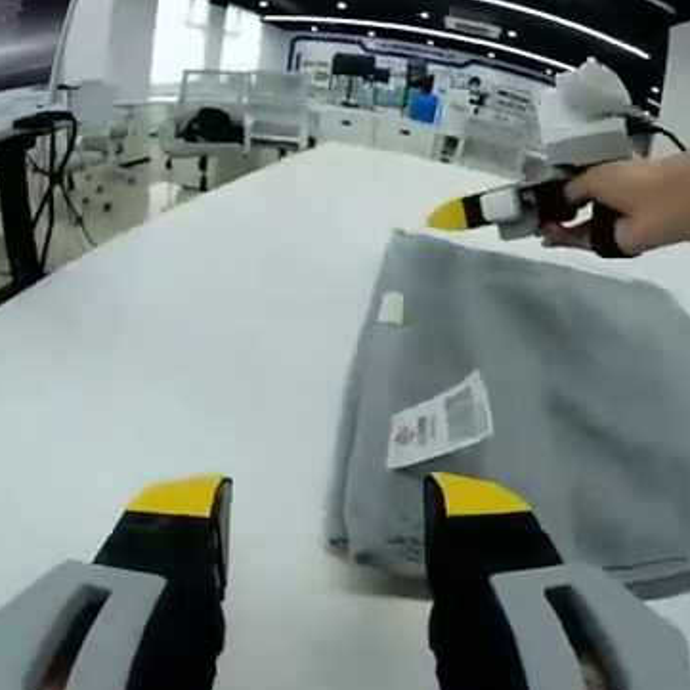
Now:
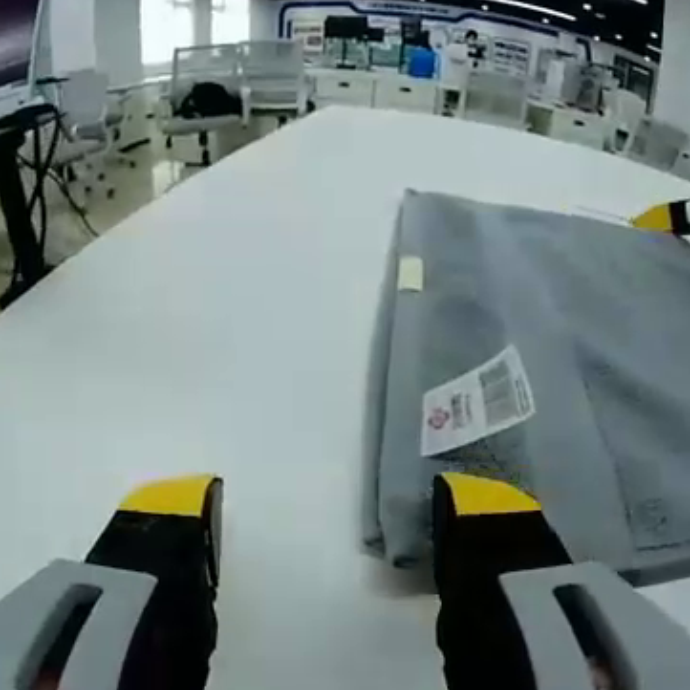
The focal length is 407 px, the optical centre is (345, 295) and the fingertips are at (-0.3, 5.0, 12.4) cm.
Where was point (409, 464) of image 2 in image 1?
[376, 475]
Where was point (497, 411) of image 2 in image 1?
[459, 432]
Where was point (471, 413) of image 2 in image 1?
[435, 433]
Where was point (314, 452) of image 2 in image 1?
[289, 458]
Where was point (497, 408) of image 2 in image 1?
[459, 428]
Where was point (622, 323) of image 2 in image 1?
[585, 361]
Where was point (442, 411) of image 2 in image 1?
[409, 430]
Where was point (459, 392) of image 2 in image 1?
[426, 414]
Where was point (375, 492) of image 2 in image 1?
[342, 498]
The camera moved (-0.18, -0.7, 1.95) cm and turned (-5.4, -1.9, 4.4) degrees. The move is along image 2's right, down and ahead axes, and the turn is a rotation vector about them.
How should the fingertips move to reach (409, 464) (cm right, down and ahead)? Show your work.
Match in image 1: (376, 475)
Lens distortion: small
Corrected for the turn = (376, 475) rotated by (5.4, 1.9, -4.4) degrees = (400, 428)
Shift in y = 428 − 464 = -36 px
Pixels from centre = 428 − 295 = 133 px
Depth = (focal length × move down − pixels from centre × move ahead) / shift = (407 × (-0.7) − 133 × 1.95) / (-36) = (-284.9 − 259.35) / (-36) = -544.25 / (-36) = 15.1 cm
Right of the camera ≈ 2.6 cm
Down from the camera ≈ 6.8 cm
Offset = (right, down, depth) − fingertips = (2.6, 6.8, 15.1) − (-0.3, 5.0, 12.4) = (2.9, 1.8, 2.7) cm
Would closing now pinch that exact spot? no
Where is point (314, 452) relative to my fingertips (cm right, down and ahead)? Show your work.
Match in image 1: (289, 458)
Lens distortion: small
Corrected for the turn = (289, 458) rotated by (5.4, 1.9, -4.4) degrees = (315, 418)
Shift in y = 418 − 452 = -34 px
Pixels from centre = 418 − 295 = 123 px
Depth = (focal length × move down − pixels from centre × move ahead) / shift = (407 × (-0.7) − 123 × 1.95) / (-34) = (-284.9 − 239.85) / (-34) = -524.75 / (-34) = 15.4 cm
Right of the camera ≈ -1.2 cm
Down from the camera ≈ 6.3 cm
Offset = (right, down, depth) − fingertips = (-1.2, 6.3, 15.4) − (-0.3, 5.0, 12.4) = (-0.9, 1.3, 3.0) cm
Would closing now pinch that exact spot? no
